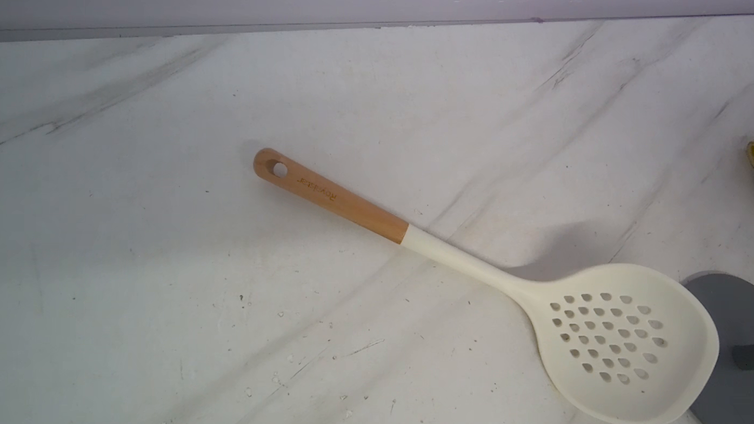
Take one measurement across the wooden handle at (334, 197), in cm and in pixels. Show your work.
Actual span ≈ 12.3 cm
Opposite edges: (254, 157), (405, 232)
Span in pixels = √((405 − 254)² + (232 − 157)²) = 169 px
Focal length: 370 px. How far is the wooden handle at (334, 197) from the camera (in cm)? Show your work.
Depth = focal length × actual span / span in pixels = 370 × 12.3 / 169 = 26.9 cm
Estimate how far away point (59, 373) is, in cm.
23.6
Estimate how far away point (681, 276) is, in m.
0.330
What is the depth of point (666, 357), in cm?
26.2
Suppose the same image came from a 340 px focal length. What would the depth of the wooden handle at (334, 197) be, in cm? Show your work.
Depth = focal length × actual span / span in pixels = 340 × 12.3 / 169 = 24.7 cm
